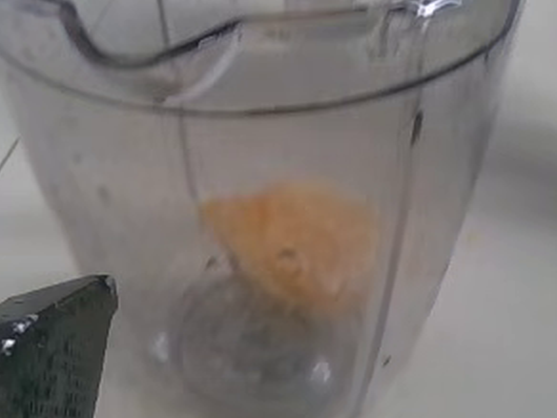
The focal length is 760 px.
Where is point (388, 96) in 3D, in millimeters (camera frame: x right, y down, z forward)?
(19, -20, 133)

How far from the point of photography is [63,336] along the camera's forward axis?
0.080 meters

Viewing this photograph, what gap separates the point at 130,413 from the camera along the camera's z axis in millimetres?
261

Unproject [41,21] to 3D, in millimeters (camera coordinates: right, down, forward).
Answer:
(-39, -30, 125)

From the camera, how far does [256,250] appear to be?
0.557 feet

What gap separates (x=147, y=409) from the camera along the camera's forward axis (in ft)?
0.861

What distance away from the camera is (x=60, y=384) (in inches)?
3.08

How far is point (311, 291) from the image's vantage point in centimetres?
18.5

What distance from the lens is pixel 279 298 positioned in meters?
0.188

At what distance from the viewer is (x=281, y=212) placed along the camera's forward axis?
0.157 m

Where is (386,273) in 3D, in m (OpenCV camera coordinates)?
(0.027, 0.017, 0.195)

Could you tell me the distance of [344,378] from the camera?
22.8 centimetres
